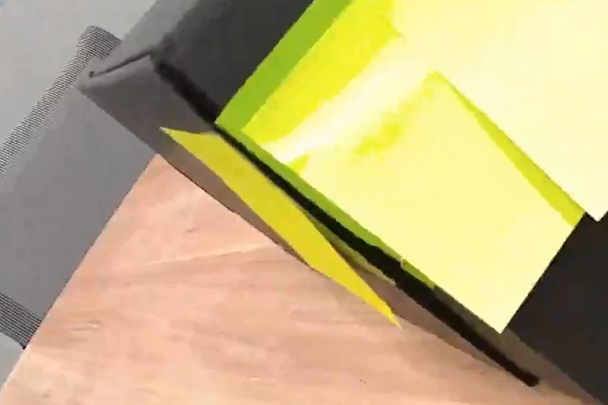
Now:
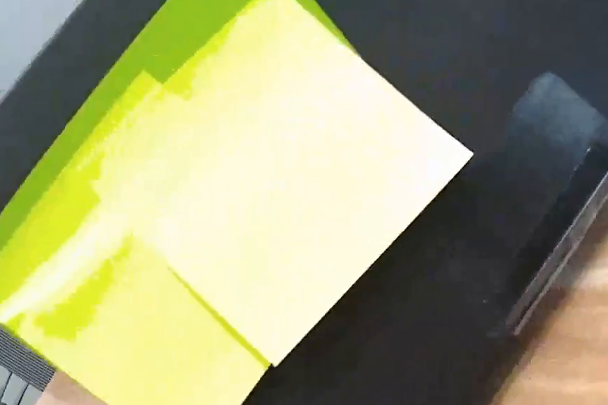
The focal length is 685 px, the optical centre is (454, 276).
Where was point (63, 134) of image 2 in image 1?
out of view
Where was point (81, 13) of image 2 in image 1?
out of view
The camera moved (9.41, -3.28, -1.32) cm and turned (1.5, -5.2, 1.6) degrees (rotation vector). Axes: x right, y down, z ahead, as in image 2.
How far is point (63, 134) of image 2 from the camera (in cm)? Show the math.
Same point in image 1: out of view, so can't triangulate
Depth ≈ 17.6 cm
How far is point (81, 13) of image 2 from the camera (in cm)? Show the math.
Same point in image 1: out of view, so can't triangulate
Depth ≈ 17.8 cm
